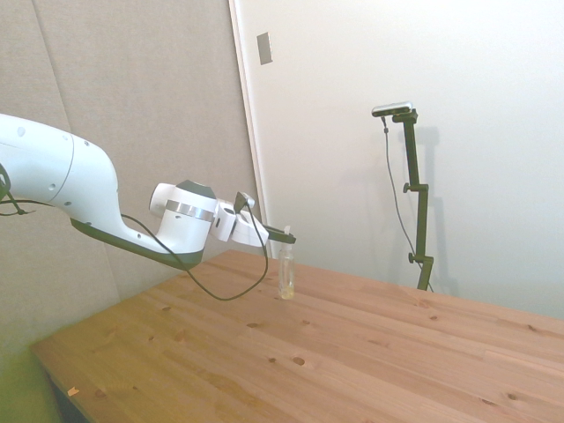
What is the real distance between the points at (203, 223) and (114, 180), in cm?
20.0
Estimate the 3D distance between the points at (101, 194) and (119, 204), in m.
0.040
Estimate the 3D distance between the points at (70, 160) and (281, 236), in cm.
50.1
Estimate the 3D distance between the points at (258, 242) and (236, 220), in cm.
6.8
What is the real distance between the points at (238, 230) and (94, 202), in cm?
30.2
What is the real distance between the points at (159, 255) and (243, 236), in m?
0.184
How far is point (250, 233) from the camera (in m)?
0.758
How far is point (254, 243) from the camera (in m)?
0.764
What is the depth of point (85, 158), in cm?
50.1
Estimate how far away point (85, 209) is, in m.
0.526
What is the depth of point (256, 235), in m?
0.761
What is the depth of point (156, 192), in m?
0.755
